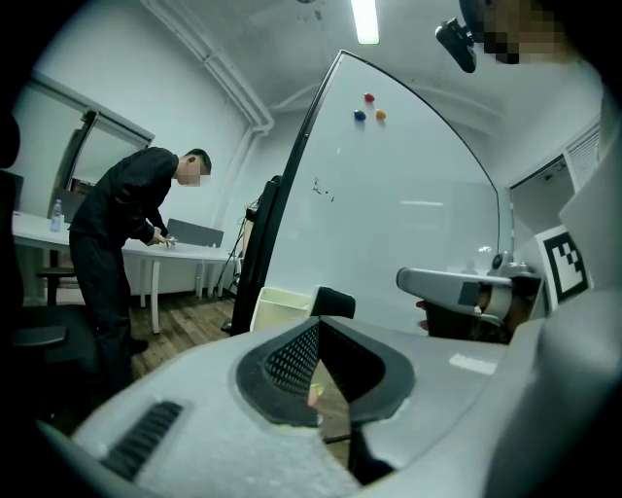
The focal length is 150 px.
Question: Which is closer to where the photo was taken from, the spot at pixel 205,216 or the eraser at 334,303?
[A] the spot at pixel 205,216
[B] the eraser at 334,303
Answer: [B] the eraser at 334,303

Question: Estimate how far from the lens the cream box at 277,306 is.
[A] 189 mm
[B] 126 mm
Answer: [A] 189 mm

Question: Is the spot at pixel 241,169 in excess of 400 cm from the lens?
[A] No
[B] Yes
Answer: [A] No

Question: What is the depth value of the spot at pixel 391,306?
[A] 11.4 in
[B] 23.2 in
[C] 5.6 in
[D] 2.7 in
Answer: [A] 11.4 in

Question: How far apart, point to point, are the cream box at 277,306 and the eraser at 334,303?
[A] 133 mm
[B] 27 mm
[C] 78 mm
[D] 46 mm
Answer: [C] 78 mm

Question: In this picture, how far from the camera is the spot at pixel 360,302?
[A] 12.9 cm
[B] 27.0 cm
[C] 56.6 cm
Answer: [B] 27.0 cm

